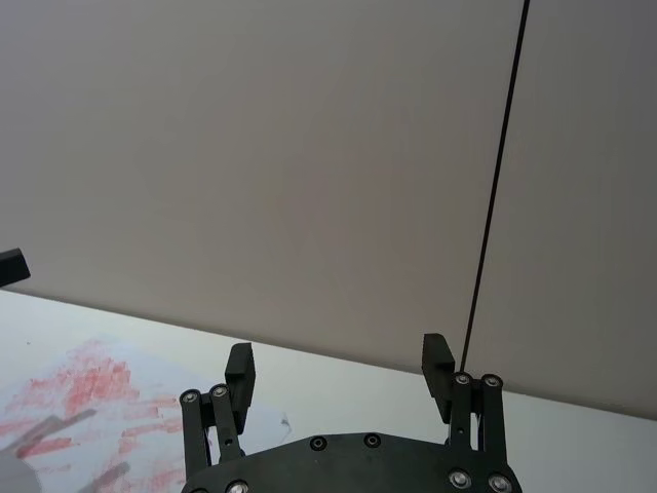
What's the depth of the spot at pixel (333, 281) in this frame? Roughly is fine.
roughly 44 centimetres
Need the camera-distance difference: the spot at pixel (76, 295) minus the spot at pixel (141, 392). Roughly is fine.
roughly 17 centimetres
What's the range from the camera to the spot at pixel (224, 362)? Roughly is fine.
roughly 47 centimetres
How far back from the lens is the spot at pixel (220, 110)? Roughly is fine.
roughly 41 centimetres
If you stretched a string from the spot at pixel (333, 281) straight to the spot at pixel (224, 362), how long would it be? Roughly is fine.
roughly 16 centimetres
